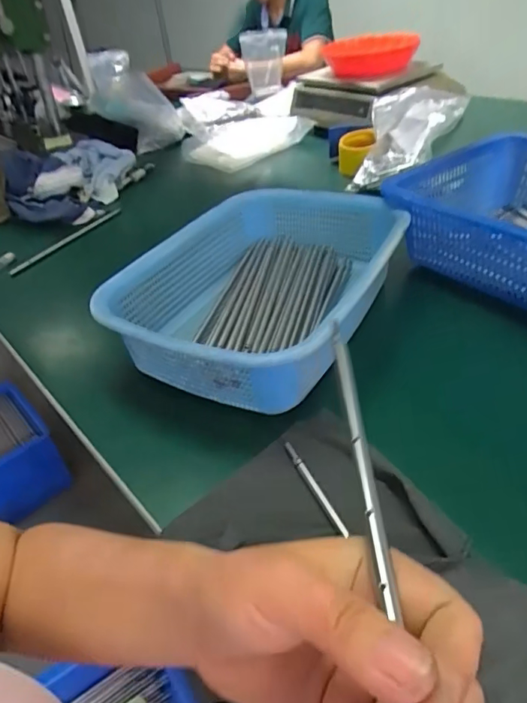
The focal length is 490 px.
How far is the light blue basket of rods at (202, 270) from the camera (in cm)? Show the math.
Edges: (89, 300), (374, 300)
True span ≈ 32.5 cm
Span in the image = 374 - 89 = 285 px
Depth = focal length * true span / span in the image = 490 * 32.5 / 285 = 55.9 cm
